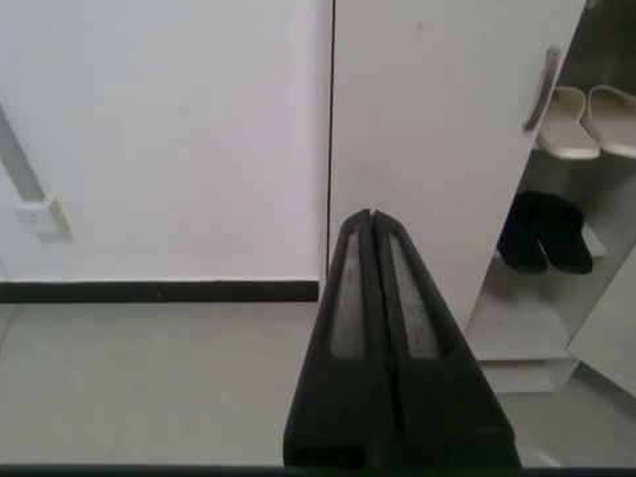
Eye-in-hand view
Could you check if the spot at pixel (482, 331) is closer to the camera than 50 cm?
no
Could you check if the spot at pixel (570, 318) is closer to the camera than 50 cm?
no
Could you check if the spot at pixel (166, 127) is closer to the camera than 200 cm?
yes
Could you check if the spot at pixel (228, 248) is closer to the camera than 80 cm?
no
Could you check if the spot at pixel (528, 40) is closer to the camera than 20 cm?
no
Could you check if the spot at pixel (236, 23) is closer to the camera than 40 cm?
no
